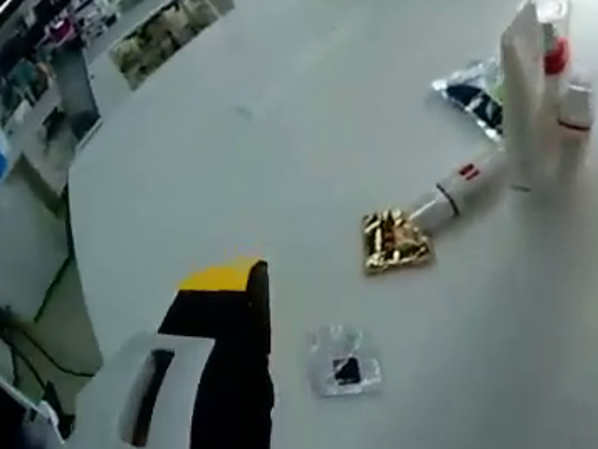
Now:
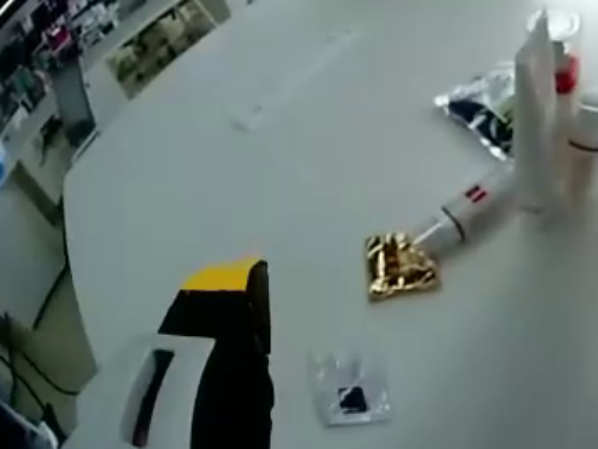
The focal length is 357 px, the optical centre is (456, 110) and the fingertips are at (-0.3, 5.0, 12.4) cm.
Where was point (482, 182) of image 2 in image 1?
[476, 161]
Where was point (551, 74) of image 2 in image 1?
[540, 55]
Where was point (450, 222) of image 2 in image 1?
[444, 198]
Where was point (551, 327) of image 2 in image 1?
[540, 300]
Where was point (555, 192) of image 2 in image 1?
[544, 169]
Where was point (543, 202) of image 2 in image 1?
[532, 179]
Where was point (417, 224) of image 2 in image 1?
[412, 200]
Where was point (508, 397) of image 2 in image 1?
[496, 369]
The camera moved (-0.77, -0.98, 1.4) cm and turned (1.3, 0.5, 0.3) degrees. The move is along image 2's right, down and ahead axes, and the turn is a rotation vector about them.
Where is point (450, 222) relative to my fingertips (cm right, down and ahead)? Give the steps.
In image 1: (444, 198)
Lens distortion: too large to triangulate
Depth by eye ~ 28.8 cm
Right of the camera ~ -0.5 cm
Down from the camera ~ 9.3 cm
From the fingertips = (right, down, depth) - fingertips = (-0.5, 9.3, 28.8) - (-0.3, 5.0, 12.4) = (-0.2, 4.3, 16.4) cm
Between the fingers? no
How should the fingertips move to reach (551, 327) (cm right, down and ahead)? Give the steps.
In image 1: (540, 300)
Lens distortion: too large to triangulate
Depth by eye ~ 22.9 cm
Right of the camera ~ 7.3 cm
Down from the camera ~ 16.5 cm
From the fingertips = (right, down, depth) - fingertips = (7.3, 16.5, 22.9) - (-0.3, 5.0, 12.4) = (7.6, 11.5, 10.5) cm
Between the fingers? no
